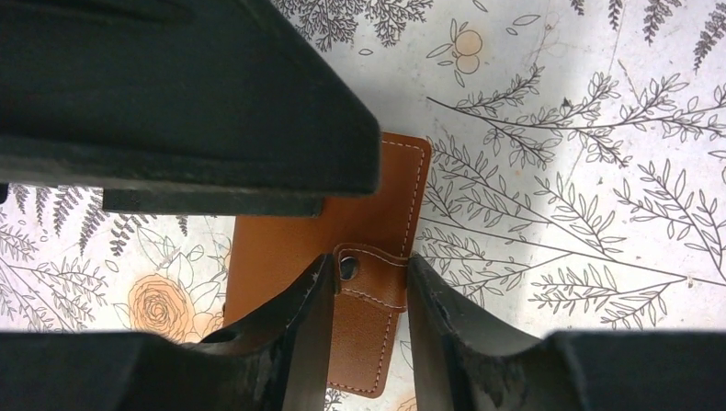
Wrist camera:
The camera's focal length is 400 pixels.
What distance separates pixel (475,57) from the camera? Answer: 15.3 centimetres.
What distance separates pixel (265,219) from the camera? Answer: 16.7 centimetres.
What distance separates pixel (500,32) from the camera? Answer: 15.0 centimetres.
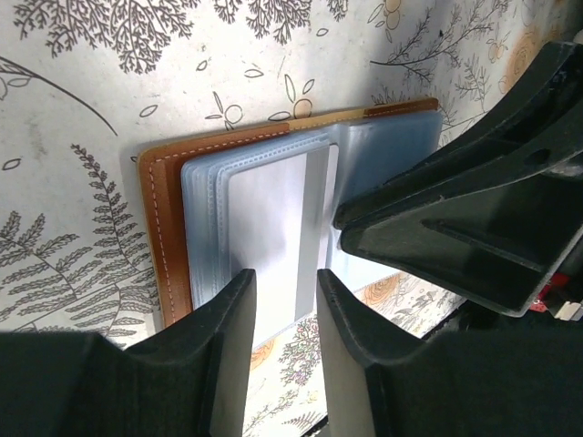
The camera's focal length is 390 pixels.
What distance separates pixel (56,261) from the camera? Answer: 11.4 centimetres.
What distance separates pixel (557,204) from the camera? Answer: 14.5 centimetres.
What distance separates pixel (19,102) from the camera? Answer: 9.3 centimetres.
